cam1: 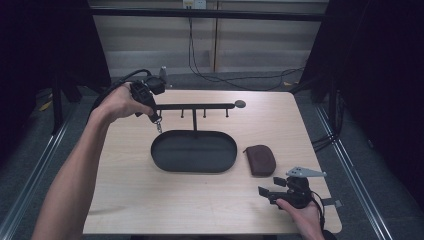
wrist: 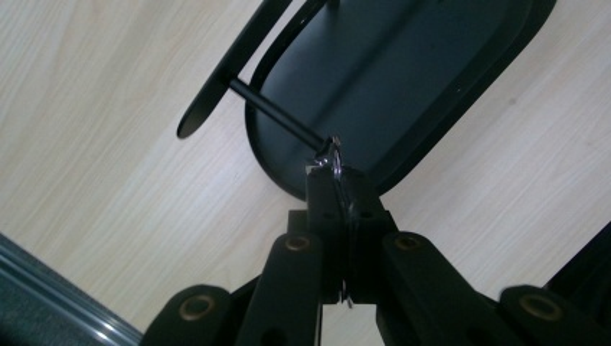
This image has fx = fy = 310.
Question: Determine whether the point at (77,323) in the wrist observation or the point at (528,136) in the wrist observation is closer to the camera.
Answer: The point at (528,136) in the wrist observation, it seems.

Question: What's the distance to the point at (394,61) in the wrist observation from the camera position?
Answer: The point at (394,61) in the wrist observation sits about 27.2 centimetres away.

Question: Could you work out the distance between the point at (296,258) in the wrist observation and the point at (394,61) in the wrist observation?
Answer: That's roughly 24.8 centimetres.

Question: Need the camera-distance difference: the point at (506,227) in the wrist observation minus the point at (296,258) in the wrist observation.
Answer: 22.9 centimetres.

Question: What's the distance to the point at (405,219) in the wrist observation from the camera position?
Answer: 29.7 centimetres from the camera.

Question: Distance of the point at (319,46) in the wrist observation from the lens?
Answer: I'd say 27.0 centimetres.

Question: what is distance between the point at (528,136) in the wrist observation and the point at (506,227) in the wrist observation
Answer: Best guess: 8.7 centimetres.

